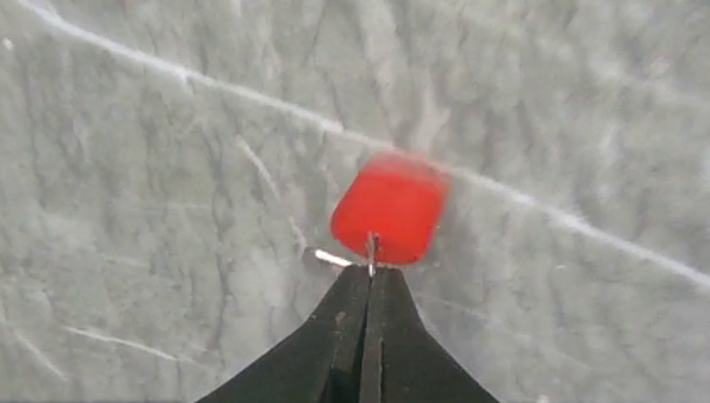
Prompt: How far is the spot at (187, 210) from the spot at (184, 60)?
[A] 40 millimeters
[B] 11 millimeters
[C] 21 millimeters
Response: A

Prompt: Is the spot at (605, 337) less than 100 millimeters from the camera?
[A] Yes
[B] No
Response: B

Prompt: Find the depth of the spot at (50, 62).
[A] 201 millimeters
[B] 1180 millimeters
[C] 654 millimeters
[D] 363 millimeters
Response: A

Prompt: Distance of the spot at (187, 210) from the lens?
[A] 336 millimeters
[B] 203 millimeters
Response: B

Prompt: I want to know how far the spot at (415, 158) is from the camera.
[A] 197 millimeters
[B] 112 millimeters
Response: A

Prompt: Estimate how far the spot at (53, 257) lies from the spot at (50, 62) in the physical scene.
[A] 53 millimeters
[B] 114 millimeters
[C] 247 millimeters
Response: A

